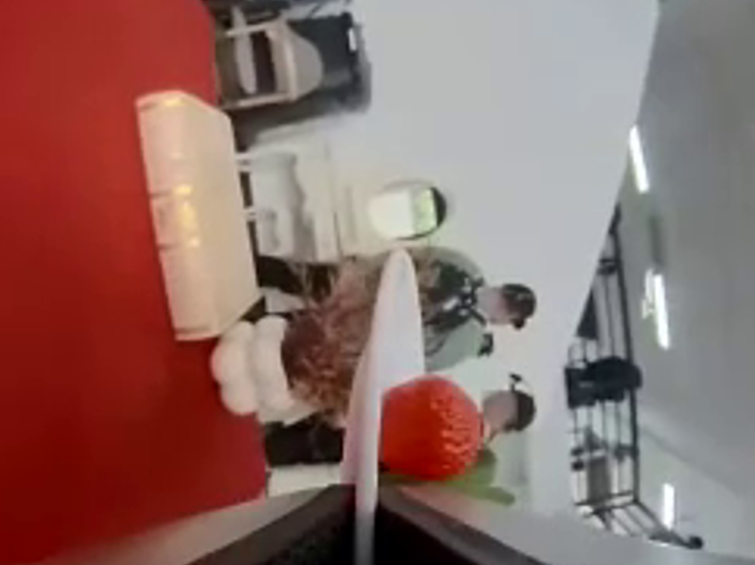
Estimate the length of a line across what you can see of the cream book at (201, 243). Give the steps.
Actual span ≈ 21.8 cm
Opposite edges: (179, 92), (216, 339)
Apparent span = √((216 − 179)² + (339 − 92)²) = 250 px
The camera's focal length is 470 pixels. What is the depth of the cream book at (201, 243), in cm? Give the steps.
Depth = focal length × actual span ÷ apparent span = 470 × 21.8 ÷ 250 = 41.0 cm
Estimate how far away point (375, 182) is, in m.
3.26
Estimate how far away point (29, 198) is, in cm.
23.5
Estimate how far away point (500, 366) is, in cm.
333.3
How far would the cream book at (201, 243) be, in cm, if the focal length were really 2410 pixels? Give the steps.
Depth = focal length × actual span ÷ apparent span = 2410 × 21.8 ÷ 250 = 210.2 cm
